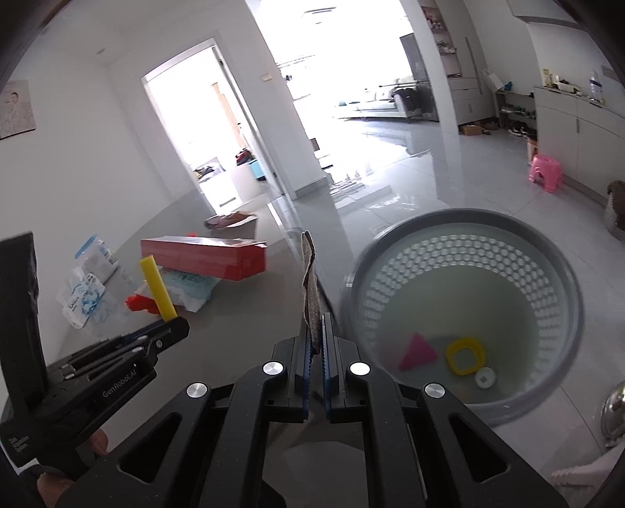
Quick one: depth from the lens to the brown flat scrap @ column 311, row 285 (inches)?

4.6in.

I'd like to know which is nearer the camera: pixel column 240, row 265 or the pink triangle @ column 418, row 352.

Pixel column 240, row 265.

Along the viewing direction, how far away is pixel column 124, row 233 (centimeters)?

156.6cm.

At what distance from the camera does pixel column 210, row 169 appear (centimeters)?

394.2cm.

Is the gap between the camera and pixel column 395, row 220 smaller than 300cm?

Yes.

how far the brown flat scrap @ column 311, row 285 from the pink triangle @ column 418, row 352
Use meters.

0.365m.

